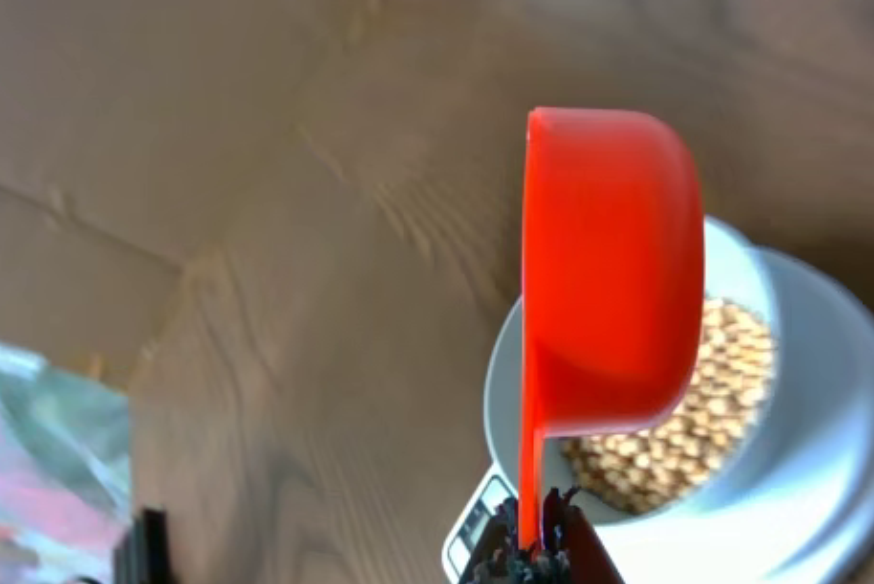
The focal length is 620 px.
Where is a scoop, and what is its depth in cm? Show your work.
Location: (612, 215)
Edge pixels: (523, 327), (699, 330)
Size in the image = √((699 - 523)² + (330 - 327)²) = 176 px
True size ≈ 2.8 cm
Distance = focal length · true size / size in the image = 620 · 2.8 / 176 = 9.9 cm
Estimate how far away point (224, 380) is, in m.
0.666
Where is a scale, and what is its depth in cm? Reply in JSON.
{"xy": [731, 569], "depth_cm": 21.5}
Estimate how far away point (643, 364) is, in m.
0.095
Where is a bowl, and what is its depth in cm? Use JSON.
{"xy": [737, 276], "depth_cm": 21.7}
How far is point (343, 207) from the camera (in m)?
0.641
